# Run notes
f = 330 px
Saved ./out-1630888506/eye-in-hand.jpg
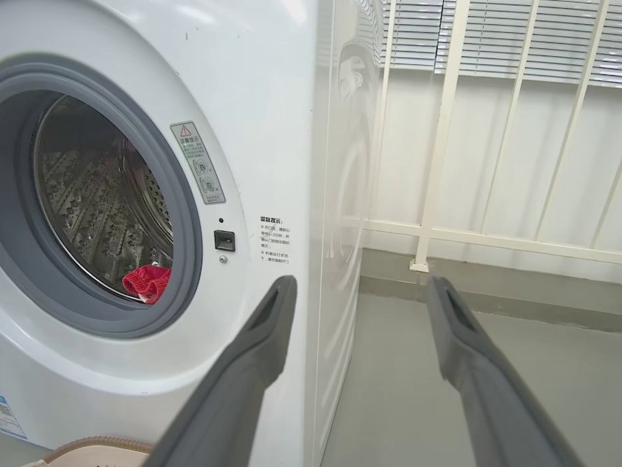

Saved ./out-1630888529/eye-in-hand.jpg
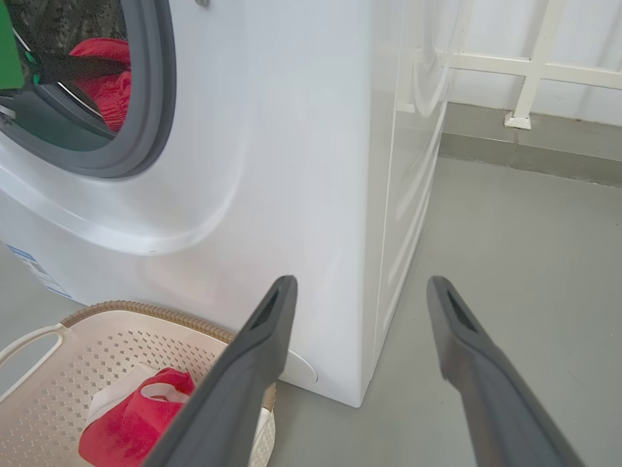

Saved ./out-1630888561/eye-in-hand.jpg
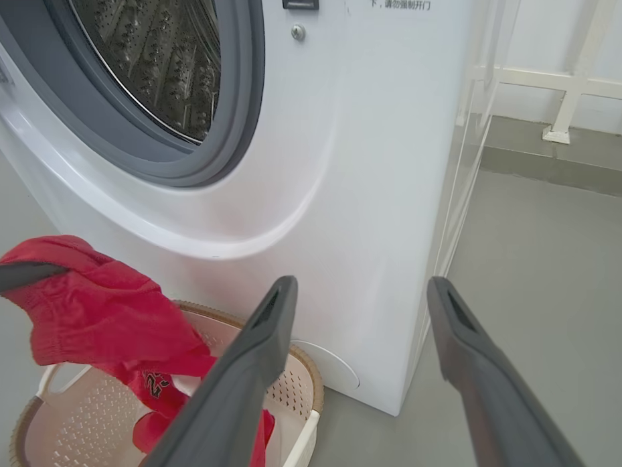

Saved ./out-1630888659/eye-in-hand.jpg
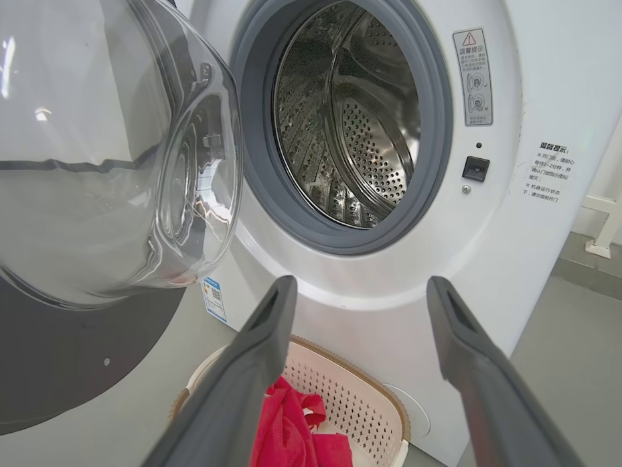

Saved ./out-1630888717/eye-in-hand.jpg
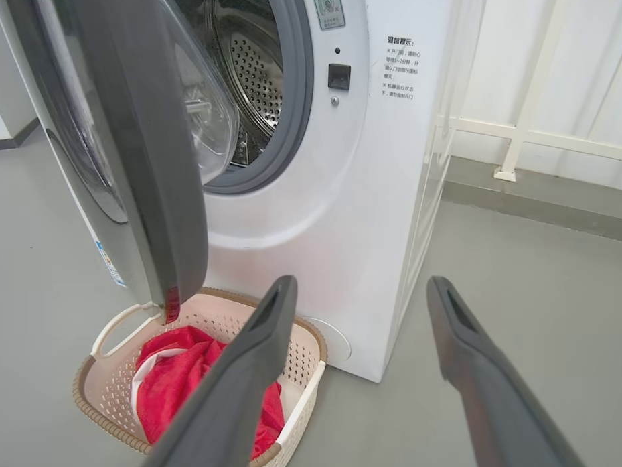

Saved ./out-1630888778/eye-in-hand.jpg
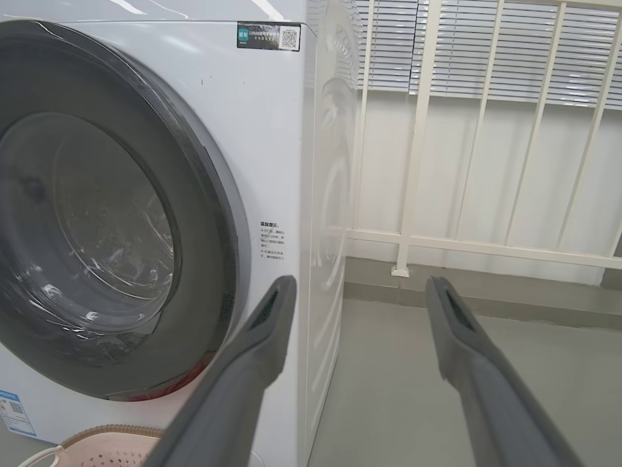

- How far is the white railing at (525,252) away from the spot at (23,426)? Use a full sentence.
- The distance of the white railing at (525,252) from the spot at (23,426) is about 56.0 inches.
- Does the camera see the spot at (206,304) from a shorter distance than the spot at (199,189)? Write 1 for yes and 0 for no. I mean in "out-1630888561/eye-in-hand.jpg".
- 0
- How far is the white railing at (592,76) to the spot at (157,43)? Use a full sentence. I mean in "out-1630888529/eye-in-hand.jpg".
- The vector from the white railing at (592,76) to the spot at (157,43) has a length of 37.2 inches.
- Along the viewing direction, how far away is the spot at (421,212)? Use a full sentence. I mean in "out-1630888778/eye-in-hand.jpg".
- Looking through the camera, the spot at (421,212) is about 50.3 inches away.
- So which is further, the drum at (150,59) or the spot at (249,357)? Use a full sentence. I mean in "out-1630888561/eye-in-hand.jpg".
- Of the drum at (150,59) and the spot at (249,357), the more remote from the camera is the drum at (150,59).
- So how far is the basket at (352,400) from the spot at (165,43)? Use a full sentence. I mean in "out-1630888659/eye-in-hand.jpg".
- The segment joining the basket at (352,400) and the spot at (165,43) has a length of 19.1 inches.
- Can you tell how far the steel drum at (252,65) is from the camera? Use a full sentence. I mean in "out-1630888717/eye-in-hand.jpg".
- The distance between the camera and the steel drum at (252,65) comes out to 26.8 inches.
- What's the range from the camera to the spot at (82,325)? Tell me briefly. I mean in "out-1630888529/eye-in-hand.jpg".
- The depth of the spot at (82,325) is 16.5 inches.
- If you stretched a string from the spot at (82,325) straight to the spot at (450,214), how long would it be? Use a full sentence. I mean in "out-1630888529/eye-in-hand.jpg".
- The 3D distance between the spot at (82,325) and the spot at (450,214) comes to 25.9 inches.
